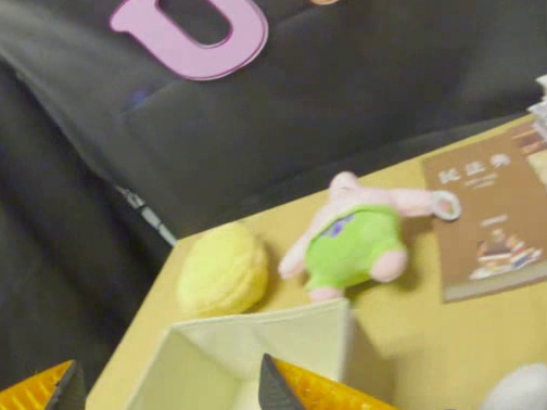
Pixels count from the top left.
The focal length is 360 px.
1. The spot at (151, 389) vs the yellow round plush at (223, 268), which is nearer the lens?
spot at (151, 389)
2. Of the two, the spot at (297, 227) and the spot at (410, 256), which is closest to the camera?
spot at (410, 256)
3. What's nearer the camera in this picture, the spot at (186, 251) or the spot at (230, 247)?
spot at (230, 247)
